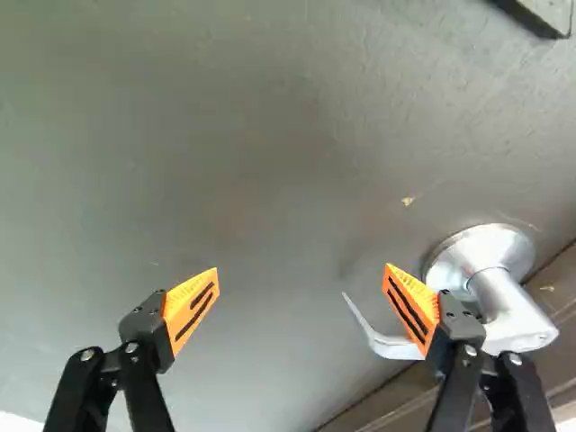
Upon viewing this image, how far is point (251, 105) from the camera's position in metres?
0.133

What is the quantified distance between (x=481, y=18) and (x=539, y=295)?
223 mm

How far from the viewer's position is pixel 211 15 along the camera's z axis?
0.111 metres

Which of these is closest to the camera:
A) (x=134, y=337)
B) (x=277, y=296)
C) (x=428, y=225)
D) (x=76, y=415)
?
(x=76, y=415)

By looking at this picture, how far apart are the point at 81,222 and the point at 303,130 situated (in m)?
0.208

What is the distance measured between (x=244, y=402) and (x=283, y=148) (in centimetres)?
44.4

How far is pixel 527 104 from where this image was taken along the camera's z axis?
0.410 feet

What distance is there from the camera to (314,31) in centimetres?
11.3

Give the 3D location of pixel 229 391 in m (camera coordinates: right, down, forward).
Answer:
(-0.109, 0.281, 0.356)

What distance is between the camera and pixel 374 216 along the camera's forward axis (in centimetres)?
17.0

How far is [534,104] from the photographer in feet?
0.409

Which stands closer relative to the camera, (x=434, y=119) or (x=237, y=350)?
(x=434, y=119)

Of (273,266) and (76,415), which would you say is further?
(273,266)

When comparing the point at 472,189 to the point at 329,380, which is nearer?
the point at 472,189

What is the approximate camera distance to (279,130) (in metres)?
0.140

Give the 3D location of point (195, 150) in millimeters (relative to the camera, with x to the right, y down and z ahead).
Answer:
(-69, -51, 149)

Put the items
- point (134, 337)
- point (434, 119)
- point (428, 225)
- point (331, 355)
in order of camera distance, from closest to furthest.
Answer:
point (134, 337) < point (434, 119) < point (428, 225) < point (331, 355)

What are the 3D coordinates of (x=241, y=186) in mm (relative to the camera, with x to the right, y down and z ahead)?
(-40, -28, 161)

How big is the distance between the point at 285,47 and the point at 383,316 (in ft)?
0.823

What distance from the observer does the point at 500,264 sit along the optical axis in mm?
170

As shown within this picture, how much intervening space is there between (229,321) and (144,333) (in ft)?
0.518

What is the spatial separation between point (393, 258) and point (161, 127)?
0.676 ft

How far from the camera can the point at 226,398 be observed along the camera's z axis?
14.68 inches
